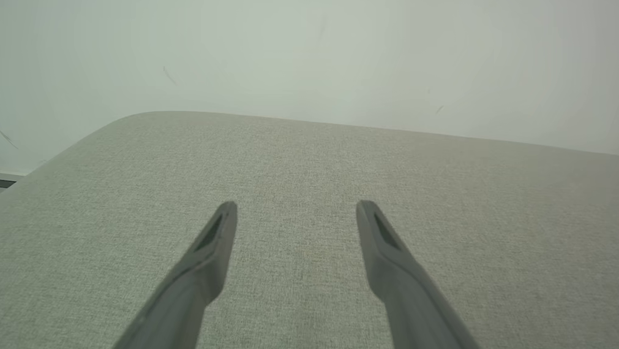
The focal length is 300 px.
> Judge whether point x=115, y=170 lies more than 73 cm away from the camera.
Nope.
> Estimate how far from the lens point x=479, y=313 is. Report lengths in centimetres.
21.0 cm.
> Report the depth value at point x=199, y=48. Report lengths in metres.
0.632 m.
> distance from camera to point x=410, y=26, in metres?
0.608 m.
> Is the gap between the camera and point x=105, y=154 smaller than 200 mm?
Nope.
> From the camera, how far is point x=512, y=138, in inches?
27.7 in.
